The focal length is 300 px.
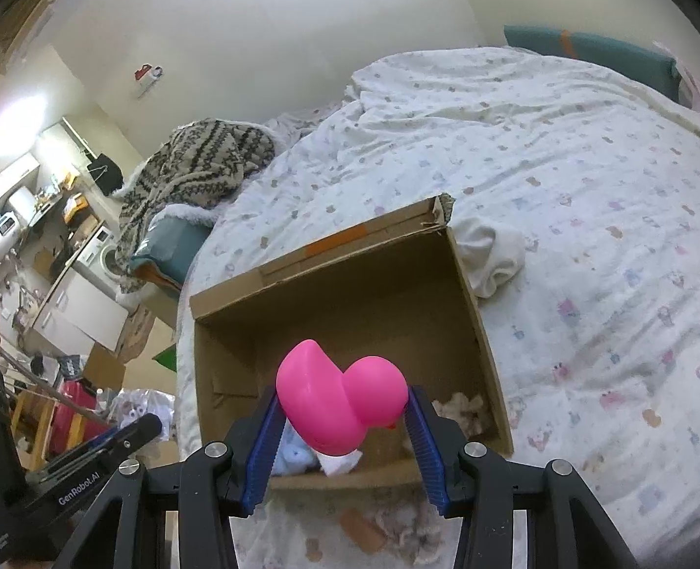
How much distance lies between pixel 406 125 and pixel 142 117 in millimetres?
1556

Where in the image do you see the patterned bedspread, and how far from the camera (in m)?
(594,222), 0.305 m

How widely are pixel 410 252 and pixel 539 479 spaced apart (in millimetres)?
214

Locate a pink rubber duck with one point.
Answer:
(337, 401)

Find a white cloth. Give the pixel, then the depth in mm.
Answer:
(491, 257), 304 mm

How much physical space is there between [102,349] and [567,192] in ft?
8.45

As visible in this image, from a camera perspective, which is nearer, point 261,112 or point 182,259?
point 182,259

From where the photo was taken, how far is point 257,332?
36.9 cm

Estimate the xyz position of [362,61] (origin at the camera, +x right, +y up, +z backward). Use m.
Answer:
(0.069, 1.196, -1.285)

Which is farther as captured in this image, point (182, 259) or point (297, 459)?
point (182, 259)

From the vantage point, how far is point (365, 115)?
895 mm

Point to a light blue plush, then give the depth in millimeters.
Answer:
(293,460), 244 millimeters

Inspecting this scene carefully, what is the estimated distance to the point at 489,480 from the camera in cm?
5.8

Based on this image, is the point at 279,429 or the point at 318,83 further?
the point at 318,83

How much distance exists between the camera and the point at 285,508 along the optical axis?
0.862 ft

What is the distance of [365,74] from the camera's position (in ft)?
3.65

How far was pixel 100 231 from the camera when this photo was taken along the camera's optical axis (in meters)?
2.25

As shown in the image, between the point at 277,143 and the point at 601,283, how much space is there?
1.05 meters

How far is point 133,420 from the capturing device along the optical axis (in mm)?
178

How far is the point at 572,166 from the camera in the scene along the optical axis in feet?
1.28

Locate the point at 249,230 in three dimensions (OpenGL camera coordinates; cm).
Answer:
(-23.7, 13.2, -68.2)
